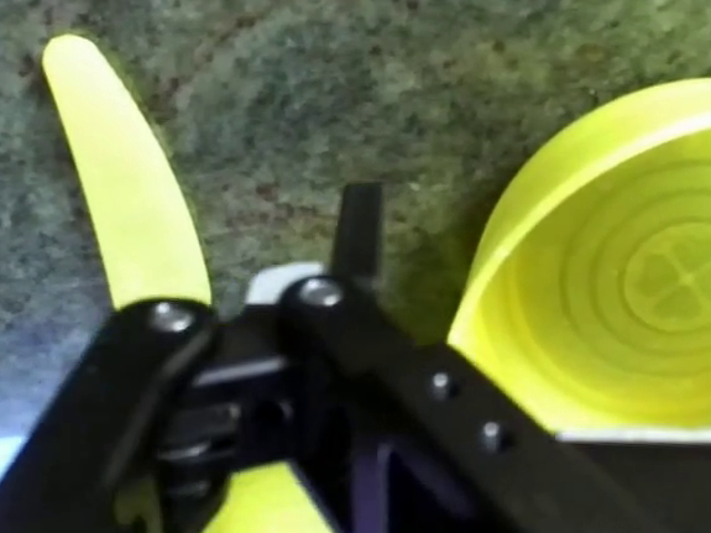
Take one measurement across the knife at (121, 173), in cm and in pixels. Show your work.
True span ≈ 2.0 cm
Edge pixels: (80, 185), (167, 160)
Apparent span = √((167 − 80)² + (185 − 160)²) = 91 px
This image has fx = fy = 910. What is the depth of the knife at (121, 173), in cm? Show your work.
Depth = focal length × true span ÷ apparent span = 910 × 2.0 ÷ 91 = 20.0 cm
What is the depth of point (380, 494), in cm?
10.0
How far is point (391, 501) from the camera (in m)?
0.10
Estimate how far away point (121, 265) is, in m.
0.21
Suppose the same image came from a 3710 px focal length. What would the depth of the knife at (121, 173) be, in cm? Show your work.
Depth = focal length × true span ÷ apparent span = 3710 × 2.0 ÷ 91 = 81.5 cm
